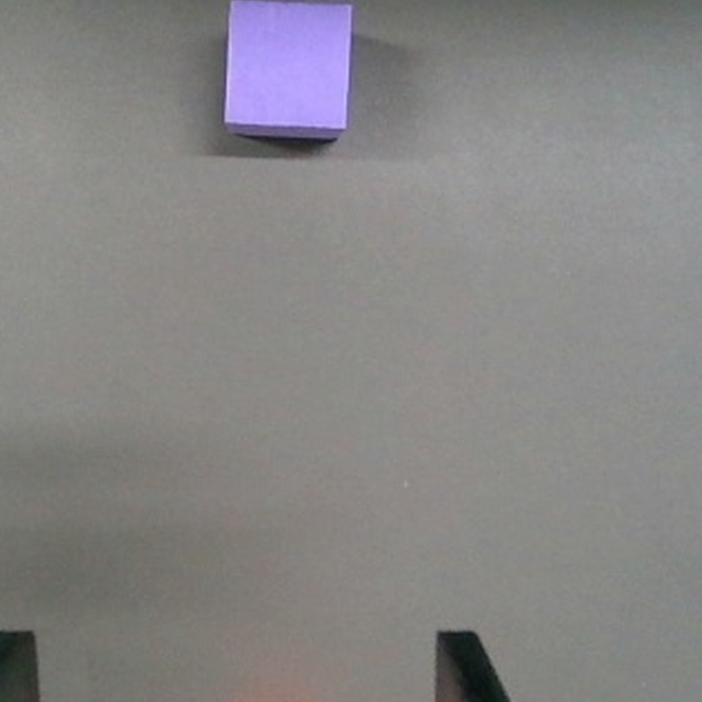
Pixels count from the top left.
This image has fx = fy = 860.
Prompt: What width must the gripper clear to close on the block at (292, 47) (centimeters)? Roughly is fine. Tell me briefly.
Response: Close to 6cm.

